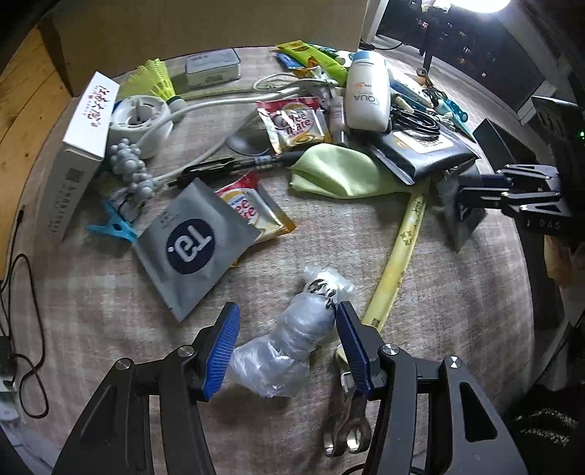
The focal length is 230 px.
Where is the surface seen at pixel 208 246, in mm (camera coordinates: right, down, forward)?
(-50, -1, 134)

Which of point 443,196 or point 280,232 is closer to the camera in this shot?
point 280,232

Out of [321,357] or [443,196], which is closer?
[321,357]

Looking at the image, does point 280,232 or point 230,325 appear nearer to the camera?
point 230,325

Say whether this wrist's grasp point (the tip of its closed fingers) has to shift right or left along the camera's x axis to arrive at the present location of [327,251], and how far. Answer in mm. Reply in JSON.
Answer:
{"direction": "right", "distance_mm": 27}

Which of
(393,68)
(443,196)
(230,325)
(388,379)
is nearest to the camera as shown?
(388,379)

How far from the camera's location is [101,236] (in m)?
0.14

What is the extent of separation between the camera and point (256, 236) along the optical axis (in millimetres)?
133

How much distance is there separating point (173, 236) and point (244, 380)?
0.10 meters

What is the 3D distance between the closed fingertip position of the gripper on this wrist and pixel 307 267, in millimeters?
33

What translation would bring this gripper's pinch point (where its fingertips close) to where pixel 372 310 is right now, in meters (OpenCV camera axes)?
(0.055, 0.007, 0.007)

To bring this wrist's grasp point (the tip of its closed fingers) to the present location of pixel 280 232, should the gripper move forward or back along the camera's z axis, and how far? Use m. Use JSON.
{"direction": "forward", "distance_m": 0.022}

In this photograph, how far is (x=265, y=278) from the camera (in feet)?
0.48

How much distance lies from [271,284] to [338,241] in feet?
0.19

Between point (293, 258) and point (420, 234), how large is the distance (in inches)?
4.60

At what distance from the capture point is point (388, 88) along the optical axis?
17.6 cm

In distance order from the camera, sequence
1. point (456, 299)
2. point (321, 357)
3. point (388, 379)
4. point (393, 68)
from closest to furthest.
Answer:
point (388, 379)
point (321, 357)
point (456, 299)
point (393, 68)

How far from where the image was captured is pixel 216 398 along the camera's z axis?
0.387 feet

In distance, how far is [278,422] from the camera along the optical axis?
4.60 inches

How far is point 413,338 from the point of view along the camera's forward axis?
0.14 m

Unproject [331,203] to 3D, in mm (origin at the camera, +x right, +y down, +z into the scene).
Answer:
(33, -34, 172)

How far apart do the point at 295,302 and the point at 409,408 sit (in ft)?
0.27

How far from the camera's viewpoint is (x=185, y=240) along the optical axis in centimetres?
13.7

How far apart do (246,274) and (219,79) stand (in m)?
0.24

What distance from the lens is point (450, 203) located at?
0.575 ft

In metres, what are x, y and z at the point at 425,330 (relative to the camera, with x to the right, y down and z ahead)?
(0.110, 0.066, 0.148)

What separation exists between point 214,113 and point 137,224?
13.5 centimetres
